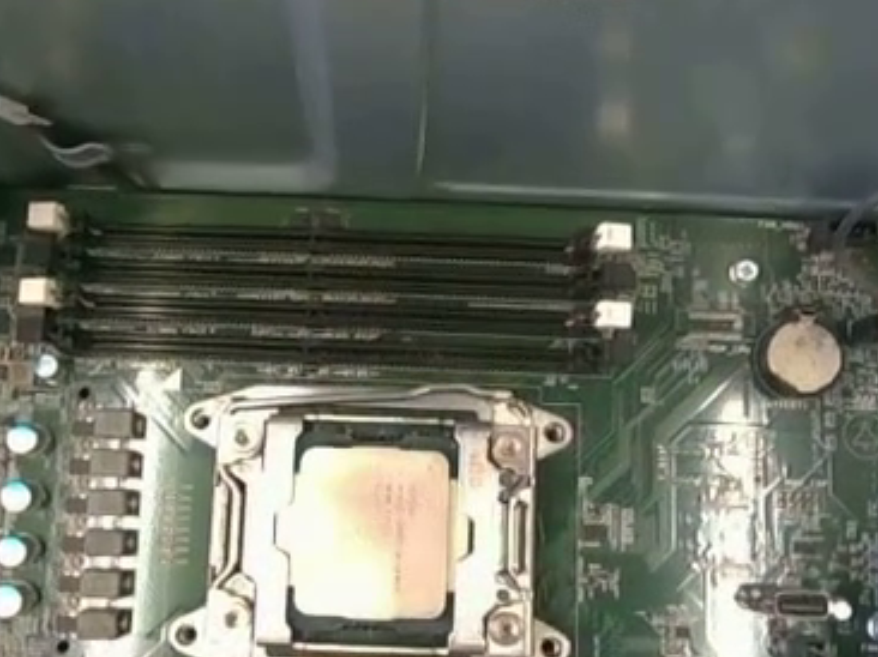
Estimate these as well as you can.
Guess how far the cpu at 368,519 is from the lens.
24.6 centimeters
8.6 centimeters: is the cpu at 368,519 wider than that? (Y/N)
N
